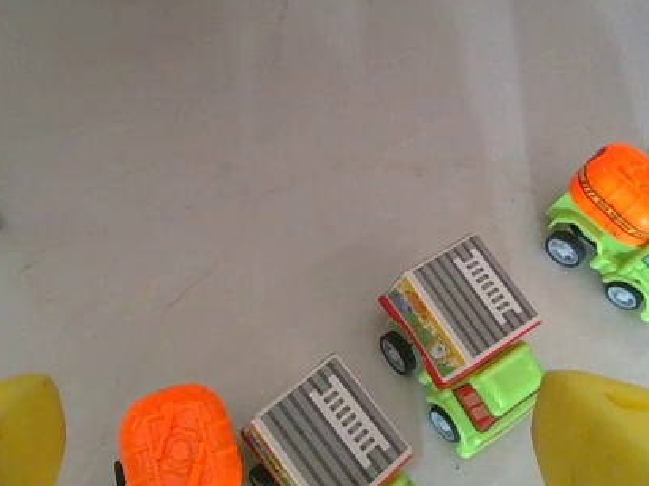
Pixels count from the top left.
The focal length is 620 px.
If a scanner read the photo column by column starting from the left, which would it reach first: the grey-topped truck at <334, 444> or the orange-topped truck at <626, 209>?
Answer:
the grey-topped truck
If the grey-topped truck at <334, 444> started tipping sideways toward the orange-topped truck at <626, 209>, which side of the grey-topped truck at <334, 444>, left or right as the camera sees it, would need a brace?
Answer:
right
